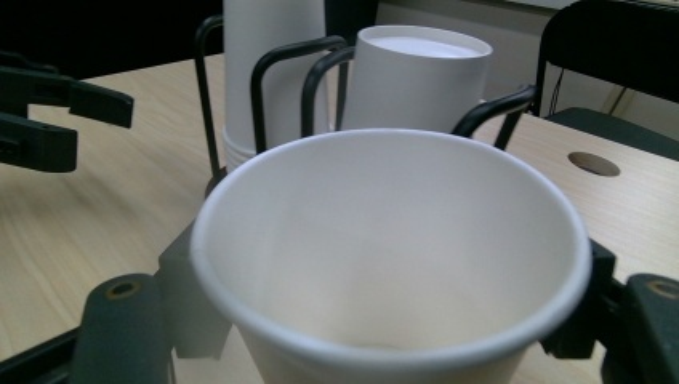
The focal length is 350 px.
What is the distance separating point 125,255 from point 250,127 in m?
0.12

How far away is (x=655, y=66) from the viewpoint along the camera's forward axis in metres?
0.73

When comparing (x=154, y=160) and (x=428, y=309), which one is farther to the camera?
(x=154, y=160)

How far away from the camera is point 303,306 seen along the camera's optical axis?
0.09m

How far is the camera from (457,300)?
0.09m

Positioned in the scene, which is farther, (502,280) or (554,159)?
(554,159)

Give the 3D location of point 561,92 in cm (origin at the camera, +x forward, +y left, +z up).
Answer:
(131.9, -85.5, 38.6)

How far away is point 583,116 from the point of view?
3.483 feet

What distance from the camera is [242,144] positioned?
21.2cm

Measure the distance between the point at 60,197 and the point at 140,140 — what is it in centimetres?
9.5

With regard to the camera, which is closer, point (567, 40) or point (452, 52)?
point (452, 52)

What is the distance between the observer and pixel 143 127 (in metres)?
0.36

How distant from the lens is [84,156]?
0.31 metres

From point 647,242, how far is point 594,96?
1.27 m

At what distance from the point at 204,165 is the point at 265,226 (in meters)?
0.25

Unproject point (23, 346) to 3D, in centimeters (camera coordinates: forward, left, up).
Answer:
(16.9, 15.4, -7.5)

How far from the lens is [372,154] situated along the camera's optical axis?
89mm

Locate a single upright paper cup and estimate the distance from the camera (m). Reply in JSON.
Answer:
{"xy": [393, 256], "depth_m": 0.099}
